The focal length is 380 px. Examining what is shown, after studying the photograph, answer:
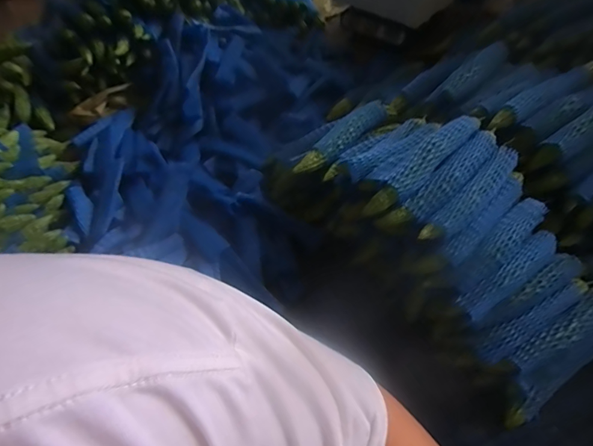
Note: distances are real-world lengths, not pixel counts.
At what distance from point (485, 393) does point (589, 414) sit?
0.586 ft

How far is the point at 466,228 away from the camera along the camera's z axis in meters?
0.669

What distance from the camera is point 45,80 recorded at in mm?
1194

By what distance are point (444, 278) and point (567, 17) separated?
2.823 ft

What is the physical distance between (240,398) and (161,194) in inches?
34.49

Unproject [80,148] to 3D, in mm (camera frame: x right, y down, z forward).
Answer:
(-627, -215, 1110)

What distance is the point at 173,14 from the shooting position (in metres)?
1.221

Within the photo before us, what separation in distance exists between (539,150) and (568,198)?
4.27 inches

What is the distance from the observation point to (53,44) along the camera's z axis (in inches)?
45.64

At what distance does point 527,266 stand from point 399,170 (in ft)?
0.909

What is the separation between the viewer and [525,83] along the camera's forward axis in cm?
85.7

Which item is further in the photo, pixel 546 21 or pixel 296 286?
pixel 546 21

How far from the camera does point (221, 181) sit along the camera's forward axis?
38.92 inches

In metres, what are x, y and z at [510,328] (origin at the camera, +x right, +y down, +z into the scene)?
(0.372, 0.183, 0.671)

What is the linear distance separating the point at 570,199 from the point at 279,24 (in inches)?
46.09

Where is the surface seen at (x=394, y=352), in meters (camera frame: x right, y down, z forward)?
(0.202, 0.266, 0.793)

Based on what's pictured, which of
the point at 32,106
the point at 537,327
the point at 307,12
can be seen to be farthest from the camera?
the point at 307,12

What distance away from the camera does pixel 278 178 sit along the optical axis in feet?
2.993

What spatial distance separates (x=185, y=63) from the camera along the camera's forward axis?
1129mm

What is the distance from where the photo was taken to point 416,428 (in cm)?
27.2

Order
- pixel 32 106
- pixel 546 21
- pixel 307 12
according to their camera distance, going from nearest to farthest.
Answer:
pixel 546 21 → pixel 32 106 → pixel 307 12

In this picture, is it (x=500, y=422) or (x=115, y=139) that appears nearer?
(x=500, y=422)

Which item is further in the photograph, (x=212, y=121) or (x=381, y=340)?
(x=212, y=121)
